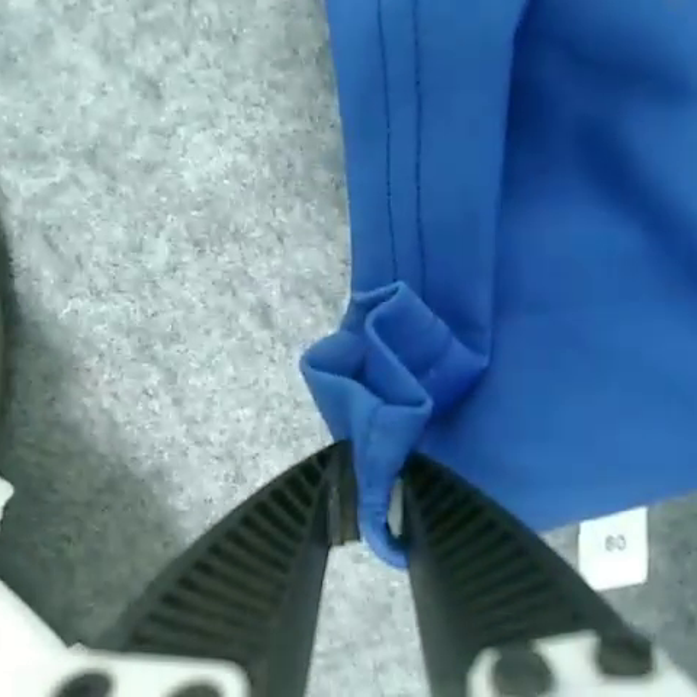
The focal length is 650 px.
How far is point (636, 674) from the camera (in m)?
0.072
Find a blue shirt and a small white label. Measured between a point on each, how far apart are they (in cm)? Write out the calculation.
Blue shirt: at (628, 218), depth ≈ 15.8 cm
Small white label: at (613, 545), depth ≈ 20.1 cm
Gap across the image ≈ 9.2 cm
Depth gap = 20.1 - 15.8 = 4.3 cm
Total distance = sqrt(gap across the image^2 + depth gap^2) = sqrt(9.2^2 + 4.3^2) = 10.2 cm
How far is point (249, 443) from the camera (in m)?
0.190
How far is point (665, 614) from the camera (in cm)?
21.0
